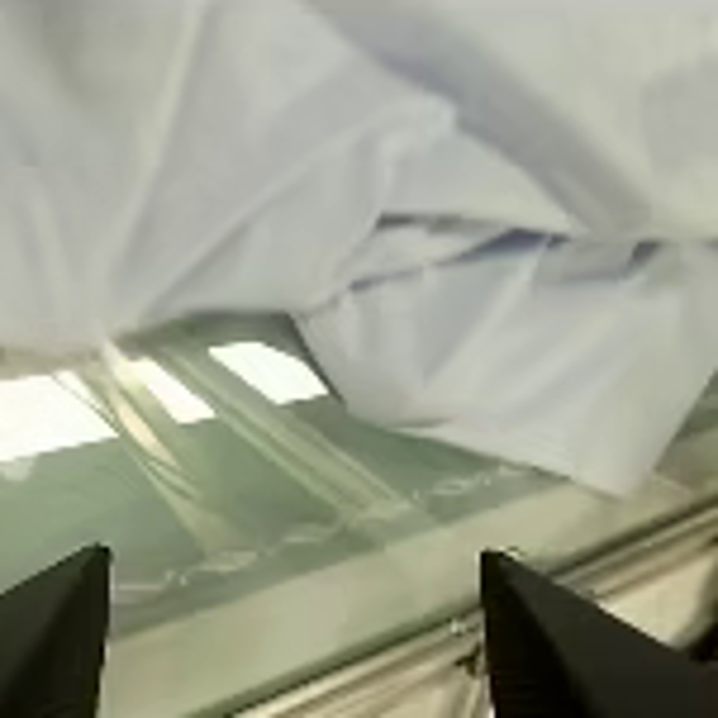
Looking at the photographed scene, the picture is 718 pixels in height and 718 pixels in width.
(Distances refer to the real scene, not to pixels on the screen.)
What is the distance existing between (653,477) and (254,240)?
299mm

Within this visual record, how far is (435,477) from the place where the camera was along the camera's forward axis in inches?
16.17

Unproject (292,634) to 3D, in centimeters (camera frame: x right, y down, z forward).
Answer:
(-2.3, 9.6, 39.4)

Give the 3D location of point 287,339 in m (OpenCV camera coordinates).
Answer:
(-0.021, -0.005, 0.332)

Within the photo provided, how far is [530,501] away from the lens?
46.3 cm

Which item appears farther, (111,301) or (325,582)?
(325,582)

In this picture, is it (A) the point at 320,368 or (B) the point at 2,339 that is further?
(A) the point at 320,368

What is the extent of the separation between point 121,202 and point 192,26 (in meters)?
0.044

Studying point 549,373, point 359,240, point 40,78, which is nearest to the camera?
point 40,78

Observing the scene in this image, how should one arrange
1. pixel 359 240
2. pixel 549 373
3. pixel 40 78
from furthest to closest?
pixel 549 373, pixel 359 240, pixel 40 78

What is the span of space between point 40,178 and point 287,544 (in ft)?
0.527

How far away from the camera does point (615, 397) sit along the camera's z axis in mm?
463

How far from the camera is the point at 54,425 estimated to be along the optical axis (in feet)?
0.941

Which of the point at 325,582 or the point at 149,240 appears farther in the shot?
the point at 325,582

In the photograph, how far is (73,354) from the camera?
28.1 centimetres

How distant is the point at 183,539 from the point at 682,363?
246 mm

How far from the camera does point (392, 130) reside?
1.031 ft

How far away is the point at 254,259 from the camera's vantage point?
0.299m

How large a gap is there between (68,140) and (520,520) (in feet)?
0.889

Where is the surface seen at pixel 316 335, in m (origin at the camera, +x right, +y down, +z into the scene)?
(-0.012, -0.007, 0.332)

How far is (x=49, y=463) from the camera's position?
0.955ft

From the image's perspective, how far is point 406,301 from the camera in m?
0.348
